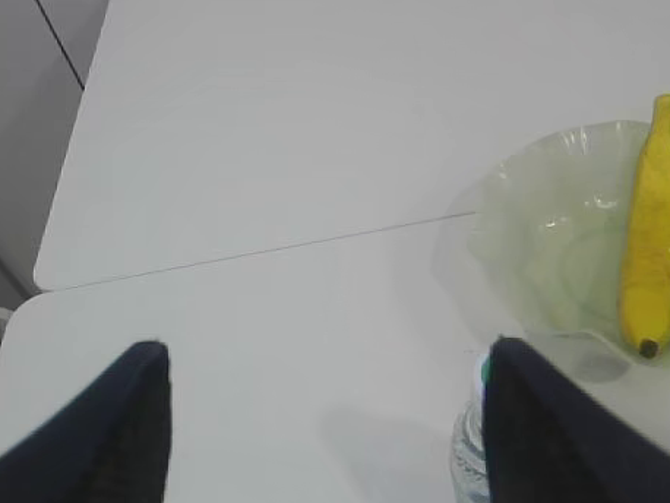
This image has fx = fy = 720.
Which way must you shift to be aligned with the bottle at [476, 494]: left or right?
right
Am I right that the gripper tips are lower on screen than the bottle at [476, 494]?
no
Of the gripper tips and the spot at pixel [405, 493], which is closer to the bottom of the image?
the spot at pixel [405, 493]
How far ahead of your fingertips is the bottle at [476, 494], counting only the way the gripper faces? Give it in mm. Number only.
157
